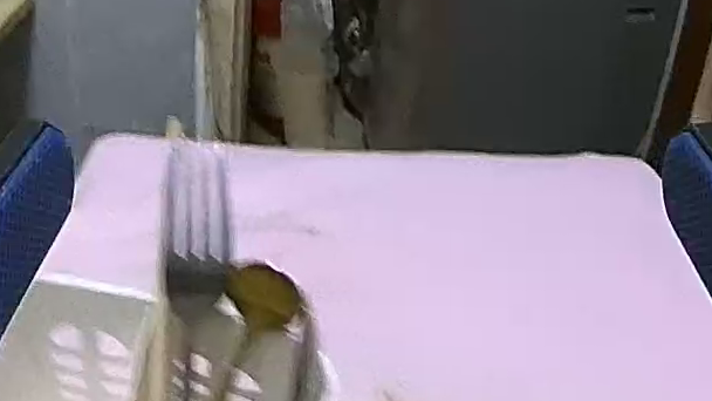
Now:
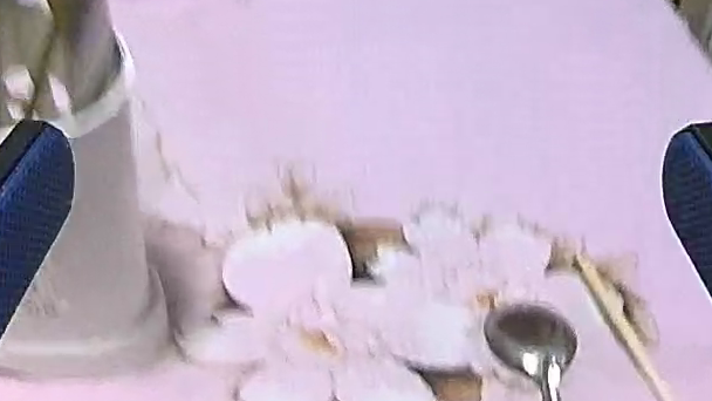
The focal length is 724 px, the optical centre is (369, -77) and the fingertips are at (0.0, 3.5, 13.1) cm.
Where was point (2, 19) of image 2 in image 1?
[202, 331]
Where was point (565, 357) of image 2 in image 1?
out of view
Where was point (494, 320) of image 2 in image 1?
out of view
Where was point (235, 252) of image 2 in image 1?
out of view
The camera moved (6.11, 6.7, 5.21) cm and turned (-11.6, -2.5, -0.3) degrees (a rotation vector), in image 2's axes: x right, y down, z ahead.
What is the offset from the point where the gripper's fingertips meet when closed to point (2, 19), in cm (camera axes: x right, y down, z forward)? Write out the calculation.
Match in image 1: (202, 331)
Lens distortion: noticeable, but triangulation still works here
Corrected for the turn = (202, 331) rotated by (11.6, 2.5, 0.3) degrees = (246, 152)
Parallax in x = 246 - 2 = 244 px
Pixels from centre = 246 - 369 = -123 px
Depth = (focal length · move right - pixels from centre · move ahead) / parallax = (724 · 6.11 - (-123) · 5.21) / 244 = (4423.64 - (-640.83)) / 244 = 5064.47 / 244 = 20.8 cm
Right of the camera ≈ -11.7 cm
Down from the camera ≈ 3.0 cm
From the fingertips = (right, down, depth) - fingertips = (-11.7, 3.0, 20.8) - (0.0, 3.5, 13.1) = (-11.7, -0.5, 7.7) cm
Is that point where the fingertips would close? no
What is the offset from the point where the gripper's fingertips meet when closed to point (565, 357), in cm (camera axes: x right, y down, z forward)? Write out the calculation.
Match in image 1: out of view, so can't triangulate
Estimated depth ≈ 23.3 cm
Right of the camera ≈ 7.5 cm
Down from the camera ≈ 16.6 cm
From the fingertips = (right, down, depth) - fingertips = (7.5, 16.6, 23.3) - (0.0, 3.5, 13.1) = (7.5, 13.1, 10.2) cm
Is that point where the fingertips would close? no
